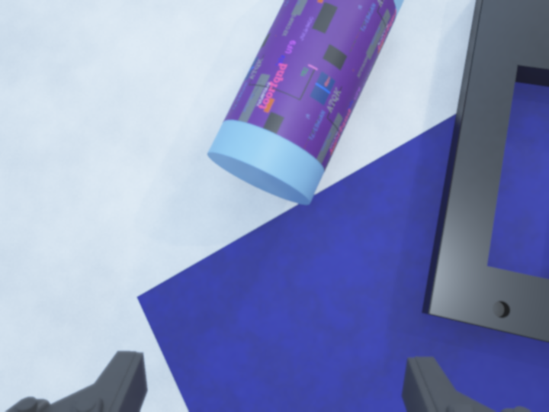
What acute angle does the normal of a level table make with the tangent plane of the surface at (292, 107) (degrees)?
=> 75
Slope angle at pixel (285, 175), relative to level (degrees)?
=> 37
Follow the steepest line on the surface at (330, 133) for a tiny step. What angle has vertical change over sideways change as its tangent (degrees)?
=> 63
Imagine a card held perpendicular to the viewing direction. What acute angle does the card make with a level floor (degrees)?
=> 14
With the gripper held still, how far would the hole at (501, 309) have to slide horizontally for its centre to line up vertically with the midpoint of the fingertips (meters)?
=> 0.088
